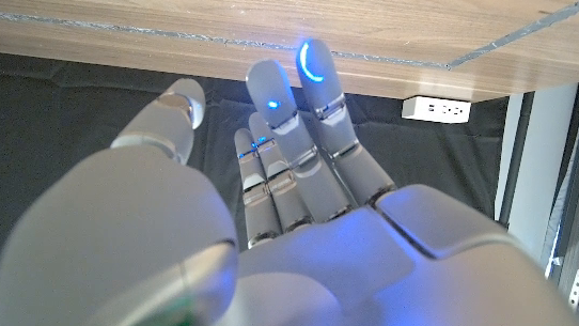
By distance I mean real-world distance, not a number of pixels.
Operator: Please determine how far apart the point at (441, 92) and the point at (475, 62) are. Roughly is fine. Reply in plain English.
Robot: Looks like 19 cm.
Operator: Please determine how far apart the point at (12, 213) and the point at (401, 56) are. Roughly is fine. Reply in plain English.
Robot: Looks like 98 cm.
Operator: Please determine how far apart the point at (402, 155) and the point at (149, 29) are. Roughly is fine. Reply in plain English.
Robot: Looks like 60 cm.
